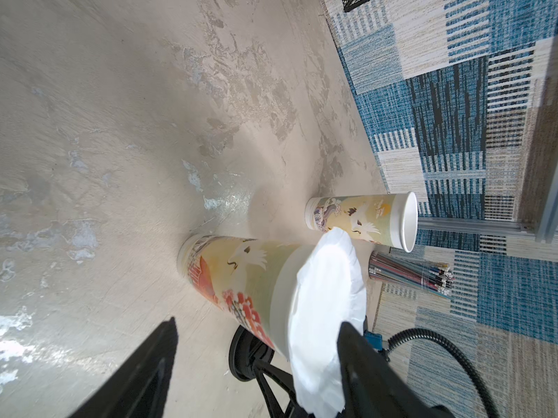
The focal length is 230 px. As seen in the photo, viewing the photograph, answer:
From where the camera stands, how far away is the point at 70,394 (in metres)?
0.19

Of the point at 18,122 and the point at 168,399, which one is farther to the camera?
the point at 168,399

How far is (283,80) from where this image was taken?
38.9cm

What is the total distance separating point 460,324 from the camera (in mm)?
771

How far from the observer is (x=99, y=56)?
19.3cm

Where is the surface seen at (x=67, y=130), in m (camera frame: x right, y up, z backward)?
(-0.177, 0.062, -0.179)

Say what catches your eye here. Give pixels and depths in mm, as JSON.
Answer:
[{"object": "tabletop", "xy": [6, 347], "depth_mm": 158}]

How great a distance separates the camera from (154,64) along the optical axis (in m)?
0.23

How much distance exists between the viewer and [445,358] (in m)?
0.75

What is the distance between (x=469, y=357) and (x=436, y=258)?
284 millimetres

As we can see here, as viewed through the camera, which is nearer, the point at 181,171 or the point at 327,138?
the point at 181,171

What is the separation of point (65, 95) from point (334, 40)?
518mm

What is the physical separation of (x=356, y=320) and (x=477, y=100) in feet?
2.07

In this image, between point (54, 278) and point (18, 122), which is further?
point (54, 278)

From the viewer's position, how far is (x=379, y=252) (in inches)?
30.25

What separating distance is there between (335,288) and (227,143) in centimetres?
22.1

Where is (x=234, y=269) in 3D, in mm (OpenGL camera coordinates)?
(-37, -45, -185)

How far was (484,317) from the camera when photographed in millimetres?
752
